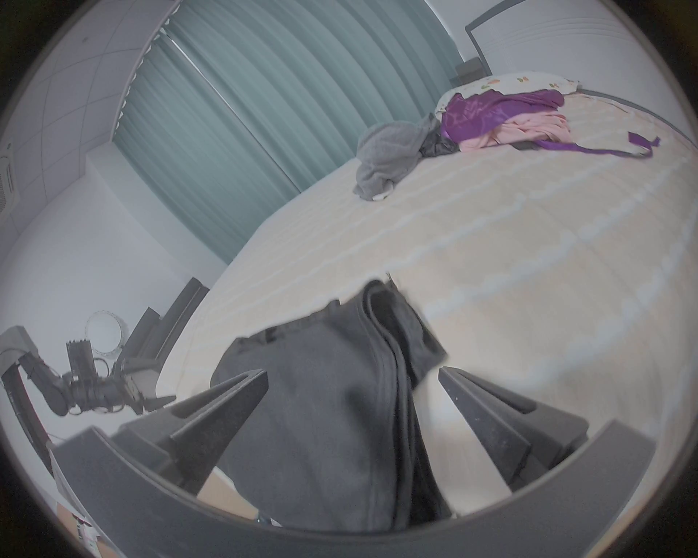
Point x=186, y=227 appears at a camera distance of 1.95 metres.
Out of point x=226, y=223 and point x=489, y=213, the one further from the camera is point x=226, y=223.
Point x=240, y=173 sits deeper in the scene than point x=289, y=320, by 1.23 metres.
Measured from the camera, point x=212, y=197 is 1.66 metres away.
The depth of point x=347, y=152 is 1.33 metres.
